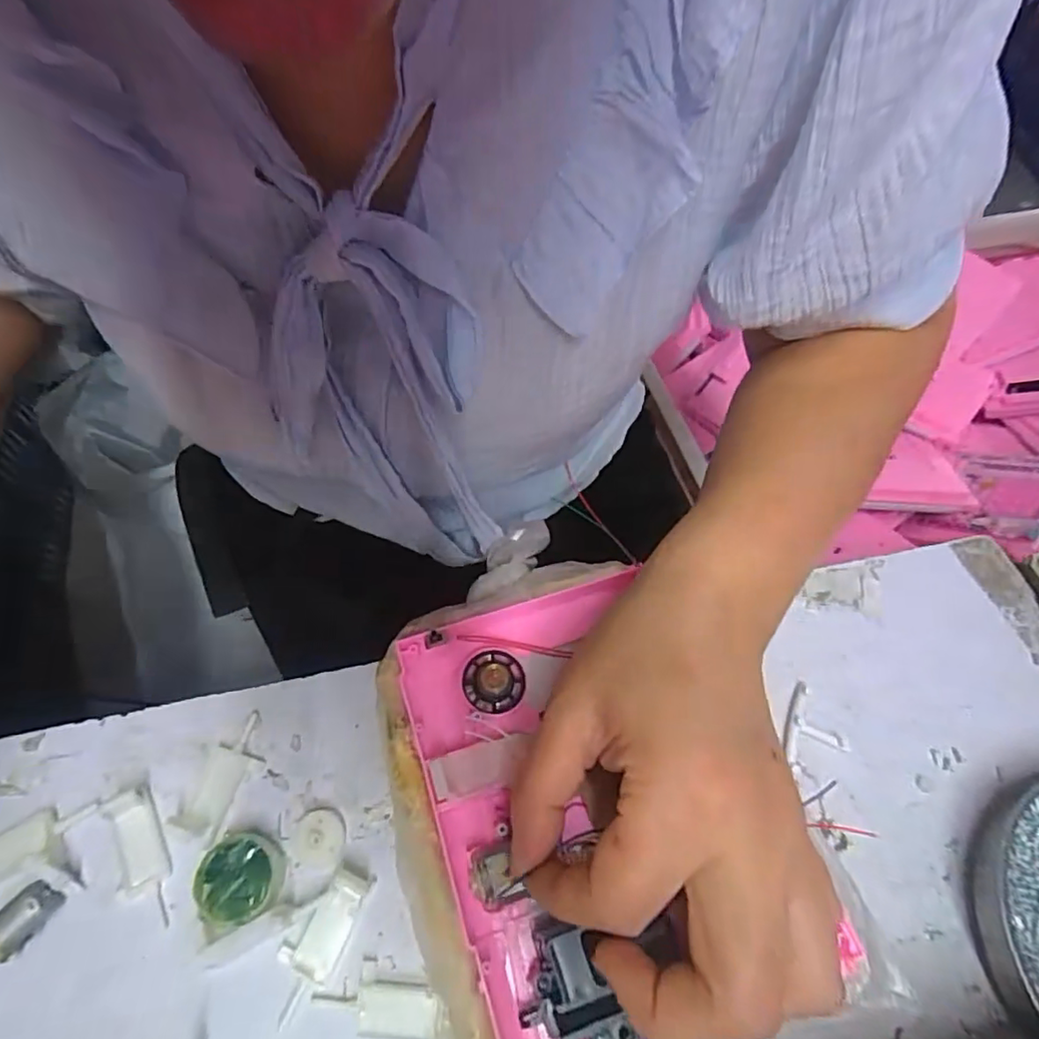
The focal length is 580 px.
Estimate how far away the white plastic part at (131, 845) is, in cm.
25.7
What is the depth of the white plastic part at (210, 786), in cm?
27.6
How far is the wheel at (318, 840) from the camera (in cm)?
26.2
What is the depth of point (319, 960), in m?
0.24
